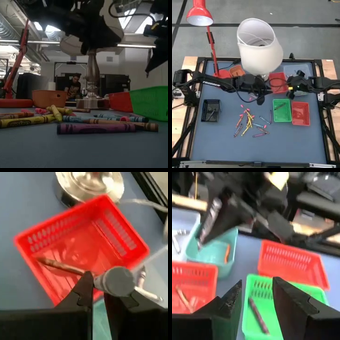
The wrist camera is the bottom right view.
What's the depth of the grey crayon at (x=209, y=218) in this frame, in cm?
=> Around 20.5 centimeters.
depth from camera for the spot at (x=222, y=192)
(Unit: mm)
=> I'd say 193 millimeters.
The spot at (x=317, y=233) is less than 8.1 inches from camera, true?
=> No.
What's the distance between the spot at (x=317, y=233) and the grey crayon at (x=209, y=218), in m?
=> Close to 0.372 meters.
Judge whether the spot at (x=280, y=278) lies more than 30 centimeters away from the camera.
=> No.
